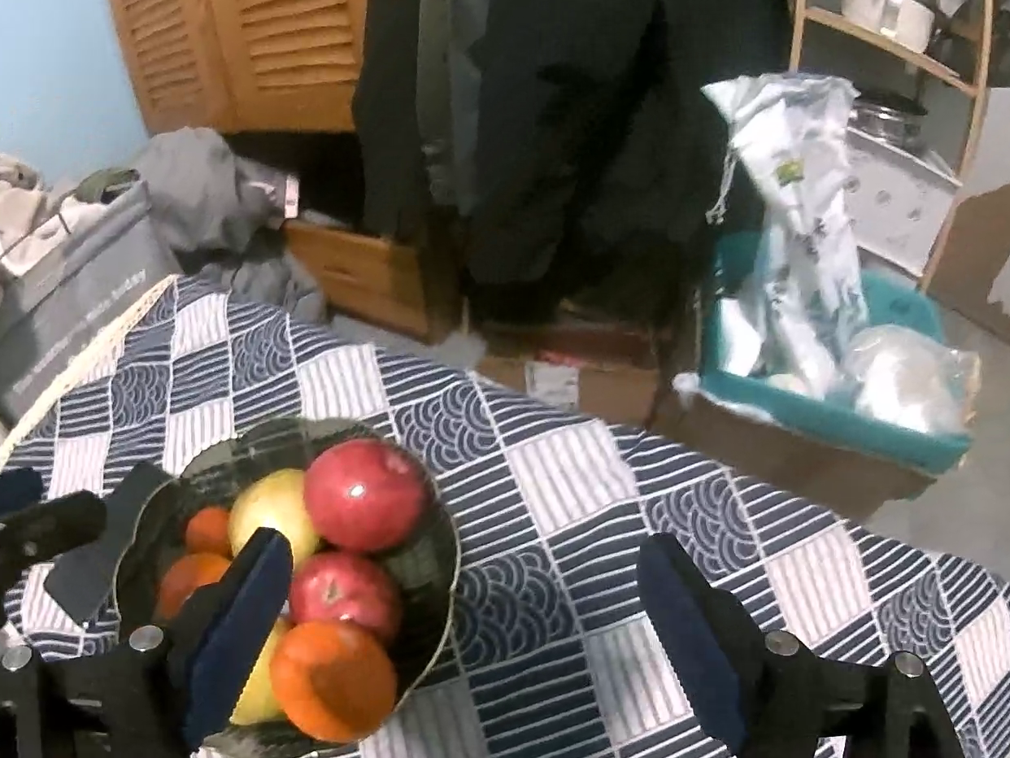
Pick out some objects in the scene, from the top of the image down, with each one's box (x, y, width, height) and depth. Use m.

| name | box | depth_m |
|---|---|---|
| white plastic bag | [703, 74, 165, 325] | 0.426 |
| cardboard box | [650, 309, 284, 211] | 0.434 |
| cardboard box | [476, 325, 185, 102] | 0.685 |
| red apple | [303, 438, 126, 114] | 0.280 |
| yellow apple | [229, 468, 91, 100] | 0.291 |
| orange fruit | [185, 506, 46, 52] | 0.304 |
| red apple | [289, 551, 114, 95] | 0.255 |
| orange fruit | [155, 552, 76, 69] | 0.266 |
| yellow apple | [230, 618, 62, 108] | 0.216 |
| orange fruit | [269, 621, 128, 122] | 0.188 |

